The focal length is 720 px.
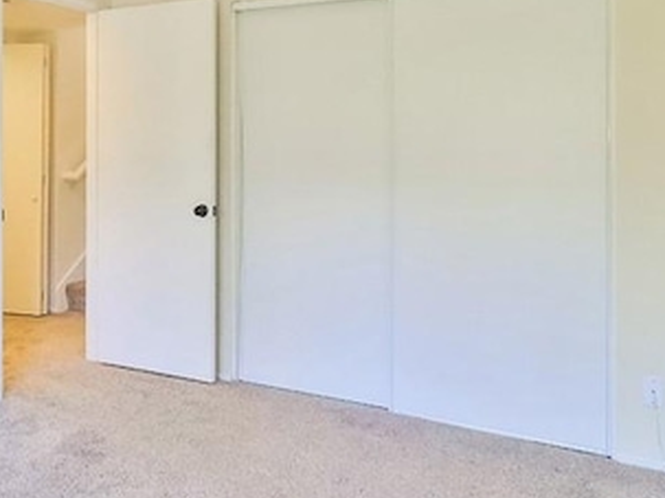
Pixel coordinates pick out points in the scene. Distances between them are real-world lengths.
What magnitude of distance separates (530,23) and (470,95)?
1.20ft

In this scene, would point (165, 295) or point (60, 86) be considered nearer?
point (165, 295)

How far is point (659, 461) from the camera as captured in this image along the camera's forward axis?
10.1 feet

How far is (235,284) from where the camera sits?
3797 millimetres

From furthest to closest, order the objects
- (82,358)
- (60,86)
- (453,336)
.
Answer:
(60,86), (82,358), (453,336)

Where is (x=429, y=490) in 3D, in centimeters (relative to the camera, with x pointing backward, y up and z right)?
(-272, -84, 32)

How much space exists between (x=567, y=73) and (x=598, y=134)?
0.90 feet

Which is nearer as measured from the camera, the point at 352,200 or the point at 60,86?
the point at 352,200

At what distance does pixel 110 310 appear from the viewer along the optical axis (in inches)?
154

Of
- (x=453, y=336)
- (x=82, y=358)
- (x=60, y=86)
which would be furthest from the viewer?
(x=60, y=86)

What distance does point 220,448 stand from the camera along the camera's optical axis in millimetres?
2951

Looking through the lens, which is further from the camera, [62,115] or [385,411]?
[62,115]

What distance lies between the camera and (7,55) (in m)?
4.86

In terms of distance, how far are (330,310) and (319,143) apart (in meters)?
0.82

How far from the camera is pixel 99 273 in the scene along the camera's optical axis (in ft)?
12.8

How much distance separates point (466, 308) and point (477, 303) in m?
0.05

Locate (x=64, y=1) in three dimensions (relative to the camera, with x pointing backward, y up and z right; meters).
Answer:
(-3.49, 1.28, -1.38)

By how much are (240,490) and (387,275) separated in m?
1.29

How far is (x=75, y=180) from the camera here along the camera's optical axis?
5.13m

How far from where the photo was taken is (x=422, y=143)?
3318 mm

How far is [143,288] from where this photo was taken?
3.83m

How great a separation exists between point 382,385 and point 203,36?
1.92 metres

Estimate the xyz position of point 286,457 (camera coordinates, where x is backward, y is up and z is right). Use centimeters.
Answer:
(-291, -81, -20)
